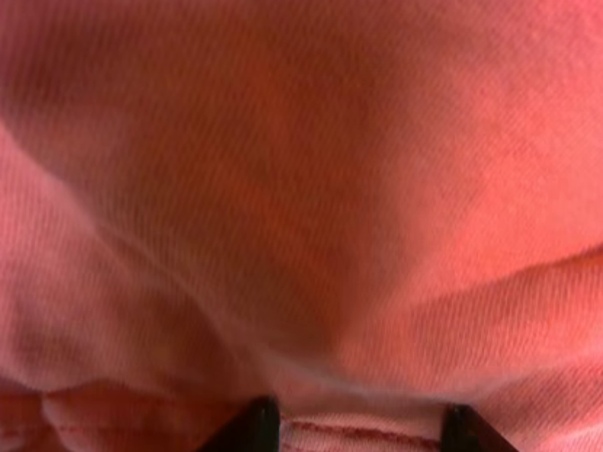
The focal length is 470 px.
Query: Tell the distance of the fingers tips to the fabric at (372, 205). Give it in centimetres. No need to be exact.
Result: Something like 5 centimetres.
